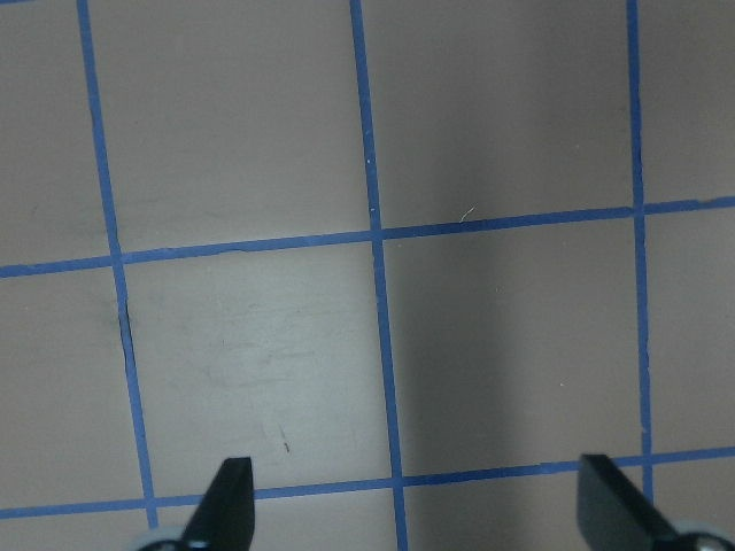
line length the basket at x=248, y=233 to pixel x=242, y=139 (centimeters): Can't see any basket.
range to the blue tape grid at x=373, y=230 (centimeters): 48.9
